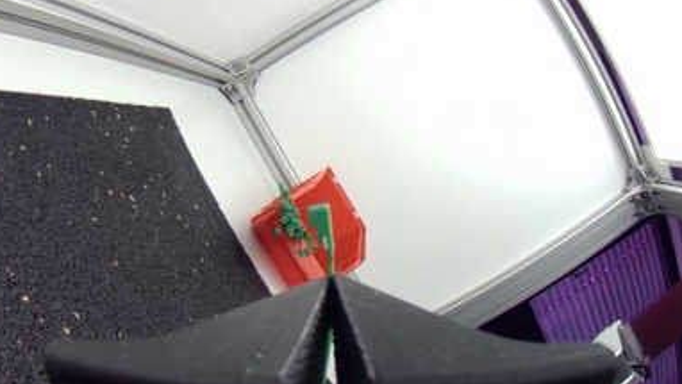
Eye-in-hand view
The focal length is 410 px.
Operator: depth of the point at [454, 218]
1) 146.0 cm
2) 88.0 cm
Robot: 2
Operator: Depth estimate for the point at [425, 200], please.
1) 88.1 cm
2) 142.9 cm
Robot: 1
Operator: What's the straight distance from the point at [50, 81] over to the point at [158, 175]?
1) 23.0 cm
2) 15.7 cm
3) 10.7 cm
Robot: 2
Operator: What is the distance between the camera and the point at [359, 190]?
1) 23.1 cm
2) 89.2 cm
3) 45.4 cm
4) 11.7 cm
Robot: 2
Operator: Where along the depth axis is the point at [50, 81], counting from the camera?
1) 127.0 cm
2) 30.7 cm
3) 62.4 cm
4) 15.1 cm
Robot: 2
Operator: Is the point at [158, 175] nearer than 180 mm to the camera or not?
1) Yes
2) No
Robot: 2
